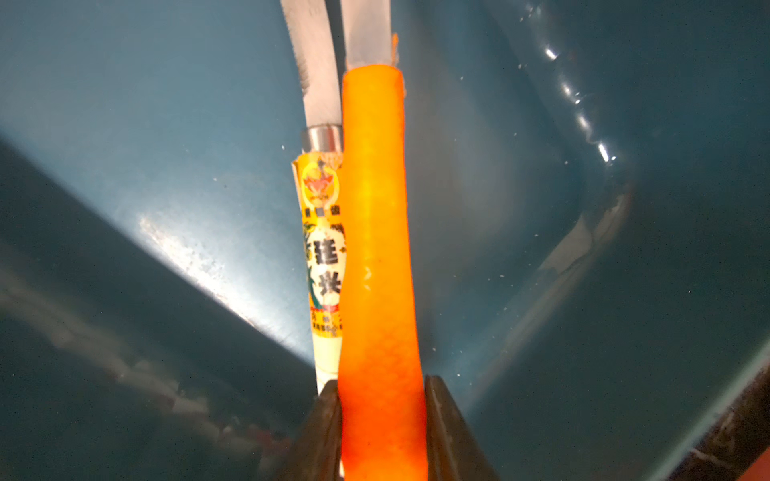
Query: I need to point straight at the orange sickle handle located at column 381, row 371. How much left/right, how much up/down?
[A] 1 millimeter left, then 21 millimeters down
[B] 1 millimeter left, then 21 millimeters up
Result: B
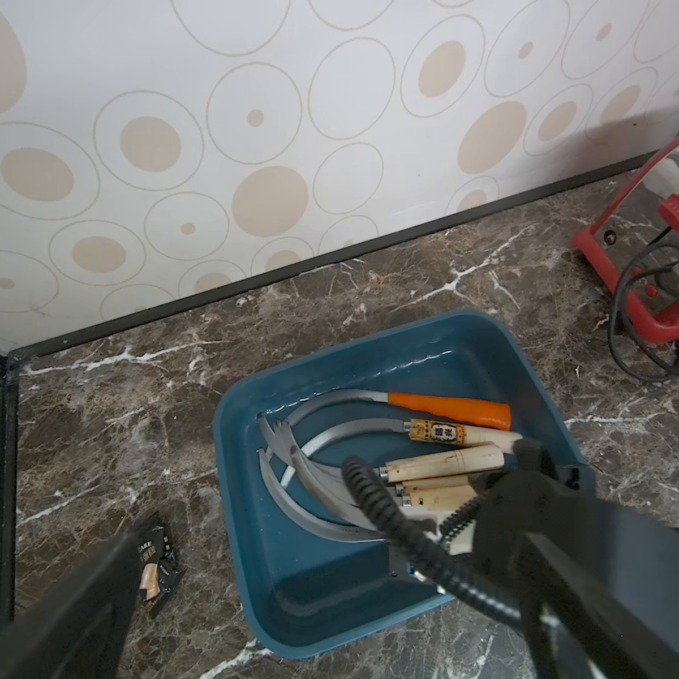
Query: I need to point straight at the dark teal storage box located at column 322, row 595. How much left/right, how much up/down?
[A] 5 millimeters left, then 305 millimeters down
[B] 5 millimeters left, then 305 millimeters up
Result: A
